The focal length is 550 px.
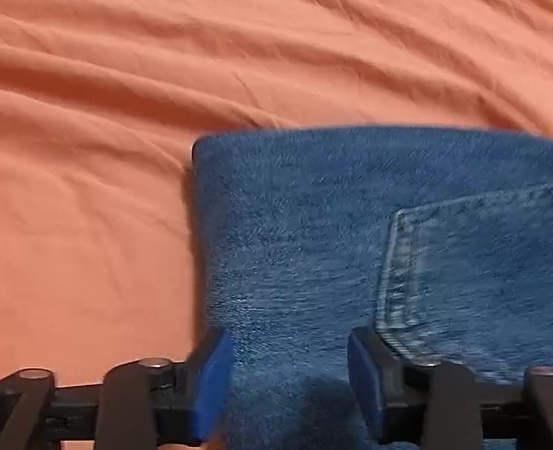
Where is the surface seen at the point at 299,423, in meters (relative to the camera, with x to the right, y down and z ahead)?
(0.007, 0.060, 0.157)

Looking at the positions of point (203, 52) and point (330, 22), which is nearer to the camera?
point (203, 52)

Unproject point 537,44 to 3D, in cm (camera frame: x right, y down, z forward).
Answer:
(28.6, -19.6, 52.9)

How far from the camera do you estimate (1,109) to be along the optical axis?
259 mm

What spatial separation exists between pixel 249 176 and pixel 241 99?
0.093m

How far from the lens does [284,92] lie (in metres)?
0.331

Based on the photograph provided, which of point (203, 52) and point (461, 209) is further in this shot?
point (203, 52)

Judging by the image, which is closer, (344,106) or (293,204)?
(293,204)

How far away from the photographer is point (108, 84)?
0.289 m

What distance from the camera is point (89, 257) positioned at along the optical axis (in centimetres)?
22.3

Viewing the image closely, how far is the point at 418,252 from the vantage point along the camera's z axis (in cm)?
21.7

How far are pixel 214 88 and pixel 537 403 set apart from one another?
0.274m

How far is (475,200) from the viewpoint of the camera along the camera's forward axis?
0.242m

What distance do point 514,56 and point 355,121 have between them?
0.874ft

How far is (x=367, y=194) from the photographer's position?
235 mm

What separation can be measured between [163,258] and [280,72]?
177 mm

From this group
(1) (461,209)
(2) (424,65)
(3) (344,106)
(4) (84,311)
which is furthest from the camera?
(2) (424,65)

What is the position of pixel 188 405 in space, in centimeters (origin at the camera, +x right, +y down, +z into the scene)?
(-1.6, 3.3, 9.5)

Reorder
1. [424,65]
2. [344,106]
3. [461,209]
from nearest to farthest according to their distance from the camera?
1. [461,209]
2. [344,106]
3. [424,65]

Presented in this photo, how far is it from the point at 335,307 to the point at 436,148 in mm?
109

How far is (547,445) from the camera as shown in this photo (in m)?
0.073

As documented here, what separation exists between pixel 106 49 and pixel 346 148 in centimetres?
17.5

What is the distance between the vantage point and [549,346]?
0.187 metres
